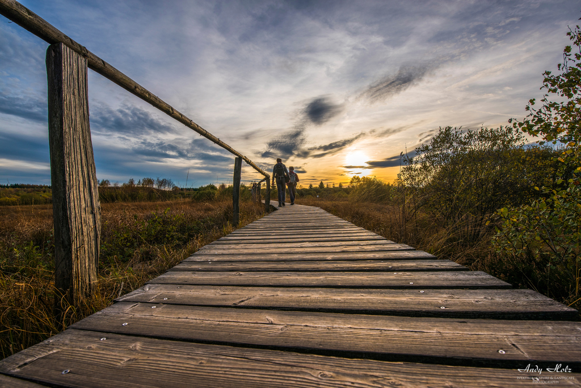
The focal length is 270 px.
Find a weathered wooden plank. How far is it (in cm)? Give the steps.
Pixel: (334, 280)
Endpoints: (151, 280), (508, 286)
Apparent span = √((508 - 151)² + (286 - 280)²) = 357 px
Physical span ≈ 148.5 cm
Depth = focal length · physical span / apparent span = 270 · 148.5 / 357 = 112.3 cm
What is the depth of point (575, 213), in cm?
132.5
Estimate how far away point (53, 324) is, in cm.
92.6
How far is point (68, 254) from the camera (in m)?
0.970
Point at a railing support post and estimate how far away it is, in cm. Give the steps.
Pixel: (72, 178)
Endpoints: (60, 43), (79, 304)
Apparent span = √((79 - 60)² + (304 - 43)²) = 262 px
Physical span ≈ 96.4 cm
Depth = focal length · physical span / apparent span = 270 · 96.4 / 262 = 99.3 cm
